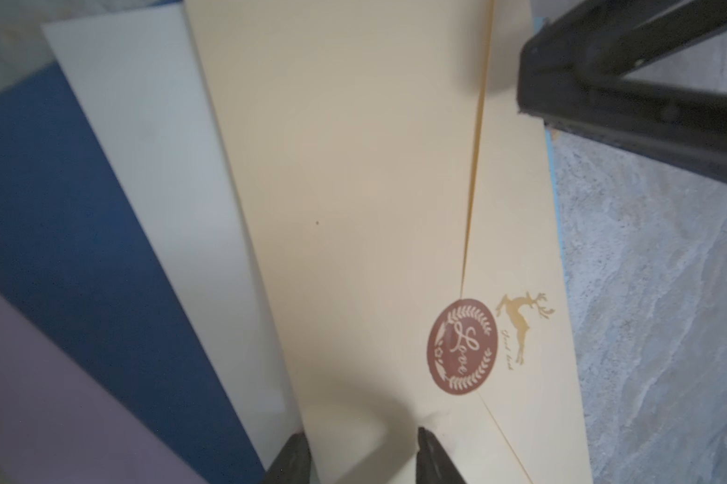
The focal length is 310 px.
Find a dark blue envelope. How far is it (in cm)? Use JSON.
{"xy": [74, 213], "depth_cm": 7.1}
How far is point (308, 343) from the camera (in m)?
0.09
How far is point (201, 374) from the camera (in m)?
0.08
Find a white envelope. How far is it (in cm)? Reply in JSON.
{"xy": [162, 165], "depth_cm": 7.5}
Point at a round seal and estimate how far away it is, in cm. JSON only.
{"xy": [462, 346], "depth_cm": 10.9}
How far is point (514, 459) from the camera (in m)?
0.12
